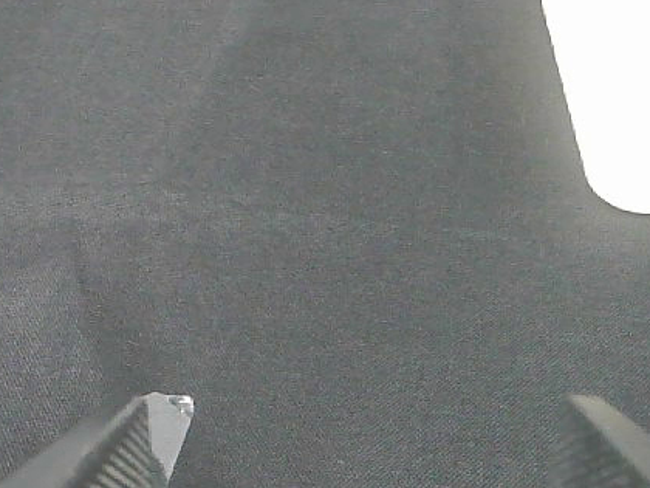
* **true distance pixel [633, 250] to pixel [409, 138]:** 0.159 meters.
* **pixel [285, 135] z-depth:** 0.521 meters.
* **distance from camera to pixel [633, 250]:** 0.441 meters.
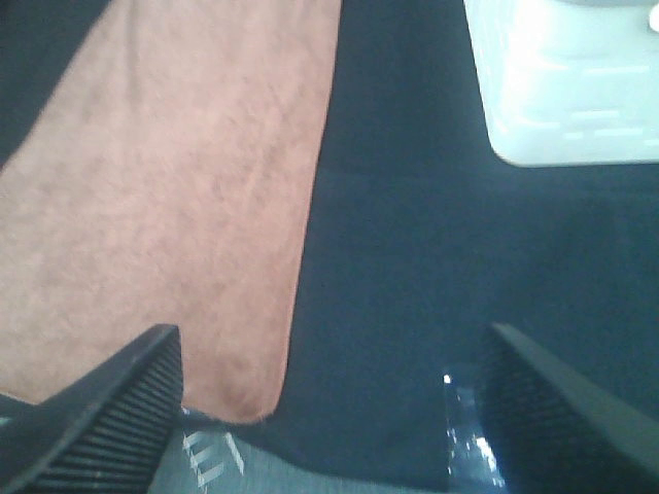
* **true distance pixel [371, 95] to the towel near [176, 186]:** 0.224 meters.
* **the towel near [176, 186] z-depth:** 0.510 meters.
* **distance from camera to pixel [363, 20]:** 0.604 meters.
